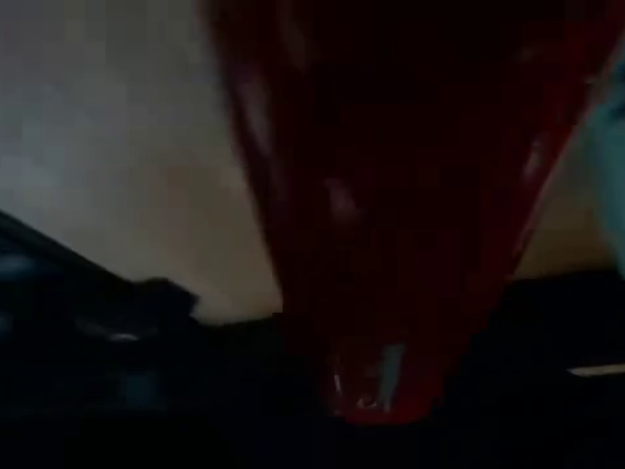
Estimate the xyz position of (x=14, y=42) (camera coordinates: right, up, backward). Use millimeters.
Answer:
(-64, 41, -94)

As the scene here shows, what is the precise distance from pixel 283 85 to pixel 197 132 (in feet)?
0.124

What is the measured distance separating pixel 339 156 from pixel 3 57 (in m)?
0.078

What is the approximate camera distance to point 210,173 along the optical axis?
128mm

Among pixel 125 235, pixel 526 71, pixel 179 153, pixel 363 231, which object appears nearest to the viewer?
pixel 526 71

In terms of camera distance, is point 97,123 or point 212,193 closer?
point 97,123

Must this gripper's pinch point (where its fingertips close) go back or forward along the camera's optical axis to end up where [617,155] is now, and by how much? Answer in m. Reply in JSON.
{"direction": "back", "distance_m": 0.037}

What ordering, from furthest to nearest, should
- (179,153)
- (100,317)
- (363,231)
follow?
1. (100,317)
2. (179,153)
3. (363,231)

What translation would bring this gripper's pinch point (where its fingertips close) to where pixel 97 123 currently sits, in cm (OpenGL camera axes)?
(-7.3, 4.8, -0.5)

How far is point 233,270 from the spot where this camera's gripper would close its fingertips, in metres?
0.085

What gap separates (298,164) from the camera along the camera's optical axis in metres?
0.094

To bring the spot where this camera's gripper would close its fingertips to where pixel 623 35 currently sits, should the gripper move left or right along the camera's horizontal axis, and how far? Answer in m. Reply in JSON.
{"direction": "right", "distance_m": 0.034}

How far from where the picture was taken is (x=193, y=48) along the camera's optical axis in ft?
0.306

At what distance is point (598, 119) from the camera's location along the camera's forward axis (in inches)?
2.77

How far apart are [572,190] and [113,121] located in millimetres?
135

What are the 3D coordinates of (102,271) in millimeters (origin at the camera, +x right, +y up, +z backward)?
(-87, -15, -181)

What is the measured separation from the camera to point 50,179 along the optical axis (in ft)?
0.438

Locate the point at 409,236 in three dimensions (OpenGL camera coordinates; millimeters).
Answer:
(22, 0, -96)

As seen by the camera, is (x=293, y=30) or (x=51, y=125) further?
(x=51, y=125)

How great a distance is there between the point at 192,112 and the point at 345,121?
4.5cm

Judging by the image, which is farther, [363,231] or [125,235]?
[125,235]

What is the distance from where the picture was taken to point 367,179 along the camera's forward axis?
0.291 ft

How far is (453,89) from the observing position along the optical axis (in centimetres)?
7.7

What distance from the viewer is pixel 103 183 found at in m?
0.134

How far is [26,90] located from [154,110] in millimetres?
30

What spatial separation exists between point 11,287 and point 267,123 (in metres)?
0.145

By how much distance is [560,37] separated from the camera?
0.071 metres
